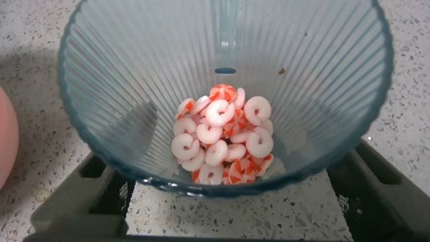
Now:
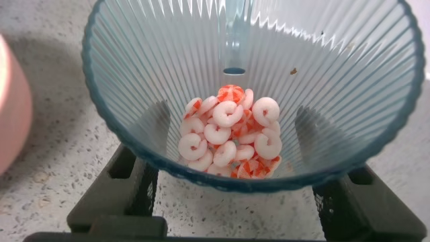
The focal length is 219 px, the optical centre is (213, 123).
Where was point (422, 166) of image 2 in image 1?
out of view
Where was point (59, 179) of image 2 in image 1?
hidden
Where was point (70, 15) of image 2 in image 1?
[56, 21]
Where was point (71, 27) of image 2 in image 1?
[59, 33]
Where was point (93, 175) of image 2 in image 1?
hidden
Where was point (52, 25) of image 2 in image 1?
[40, 35]
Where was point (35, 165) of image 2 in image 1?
[36, 183]
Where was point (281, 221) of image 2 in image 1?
[336, 211]
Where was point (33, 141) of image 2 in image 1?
[32, 158]
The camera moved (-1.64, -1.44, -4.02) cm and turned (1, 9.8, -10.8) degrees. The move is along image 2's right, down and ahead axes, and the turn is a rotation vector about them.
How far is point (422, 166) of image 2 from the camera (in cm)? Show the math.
In image 1: out of view, so can't triangulate
Depth ≈ 23.2 cm
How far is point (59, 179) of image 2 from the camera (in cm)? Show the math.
In image 1: hidden, so can't triangulate
Depth ≈ 16.8 cm
